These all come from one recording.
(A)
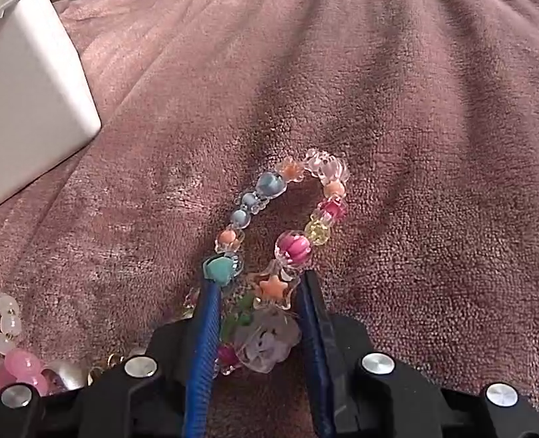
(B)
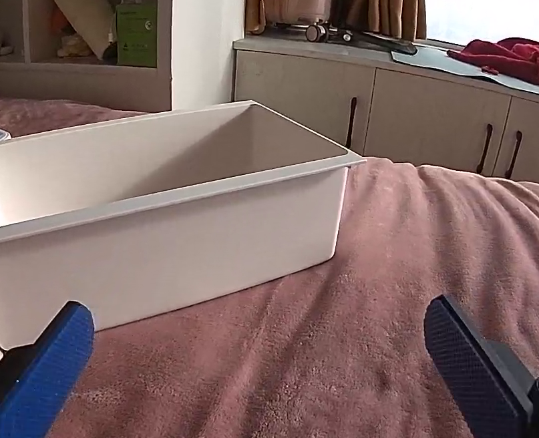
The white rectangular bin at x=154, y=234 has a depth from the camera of 248 millimeters.
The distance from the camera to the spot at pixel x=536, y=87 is 916 millimeters.
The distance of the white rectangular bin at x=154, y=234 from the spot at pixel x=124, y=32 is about 589 millimeters.
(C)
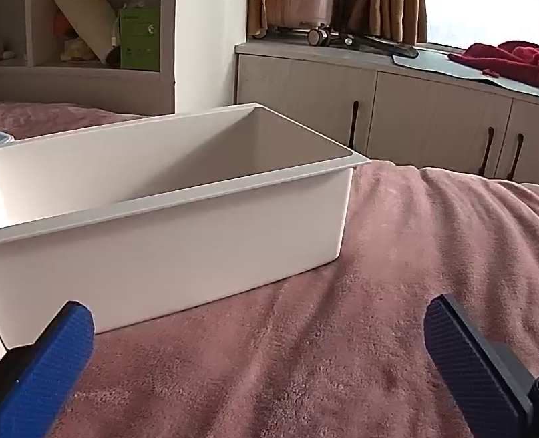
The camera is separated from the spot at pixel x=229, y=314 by 291 millimeters.
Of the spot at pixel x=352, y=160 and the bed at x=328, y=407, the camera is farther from the spot at pixel x=352, y=160.
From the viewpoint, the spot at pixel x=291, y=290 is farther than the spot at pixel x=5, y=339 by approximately 91 millimeters.
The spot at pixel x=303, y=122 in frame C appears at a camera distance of 1030 millimeters.
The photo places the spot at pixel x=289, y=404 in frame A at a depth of 104 millimeters.
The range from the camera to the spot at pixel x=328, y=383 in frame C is 237 millimeters.
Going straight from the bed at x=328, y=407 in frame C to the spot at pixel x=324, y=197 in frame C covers 154 millimeters.
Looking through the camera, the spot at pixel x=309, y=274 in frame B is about 336 millimeters away.
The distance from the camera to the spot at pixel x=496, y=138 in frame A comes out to 135 millimeters.
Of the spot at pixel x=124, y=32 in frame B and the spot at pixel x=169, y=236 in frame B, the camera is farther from the spot at pixel x=124, y=32 in frame B.
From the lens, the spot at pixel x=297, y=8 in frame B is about 1059 millimeters away.
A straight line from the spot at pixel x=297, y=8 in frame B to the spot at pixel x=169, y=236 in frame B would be 1017 millimeters long.
